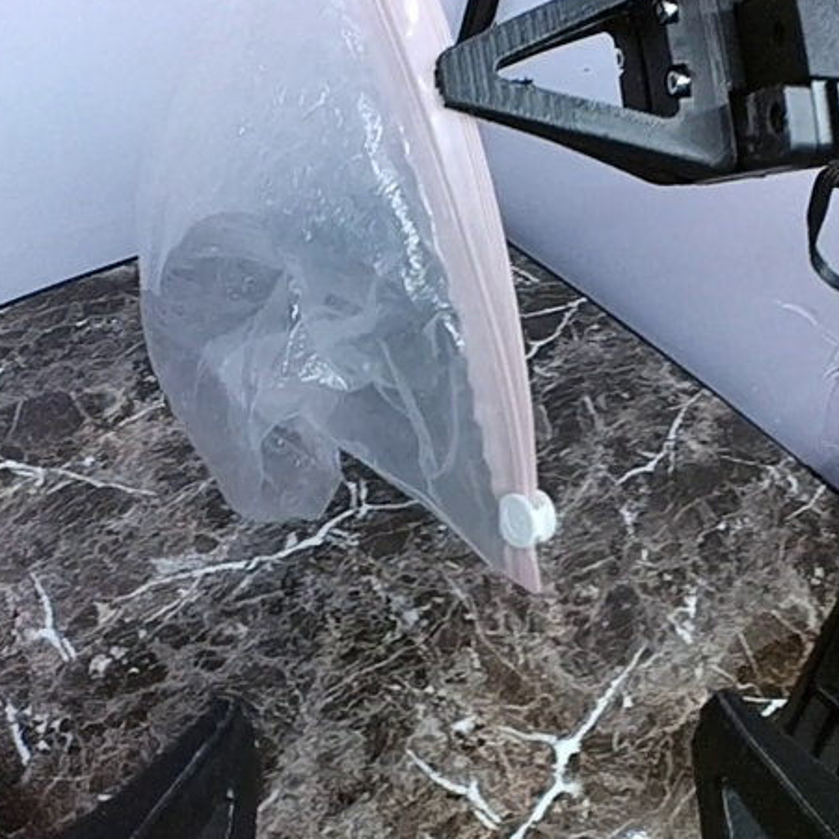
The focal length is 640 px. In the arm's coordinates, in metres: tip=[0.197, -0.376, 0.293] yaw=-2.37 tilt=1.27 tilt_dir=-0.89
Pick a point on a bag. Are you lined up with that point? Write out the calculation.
Bag: pixel (320, 105)
Spot straight below the gripper: below the picture
Gap right in the picture ≈ -0.057 m
Gap up in the picture ≈ 0.151 m
Picture right, in the arm's axes = (cos(yaw), sin(yaw)) = (cos(-2.37), sin(-2.37)) = (-0.717, -0.697)
Picture up, in the arm's axes = (-sin(yaw), cos(yaw)) = (0.697, -0.717)
Move = gap right × picture right + gap up × picture up = -0.057 × (-0.717, -0.697) + 0.151 × (0.697, -0.717) = (0.146, -0.069) m
New position = tip + move = (0.197, -0.376) + (0.146, -0.069) = (0.343, -0.445) m
Distance to move = √(0.146² + (-0.069)²) = 0.161 m
Lined up (within 0.02 m)? 0.161 ≥ 0.02, so no
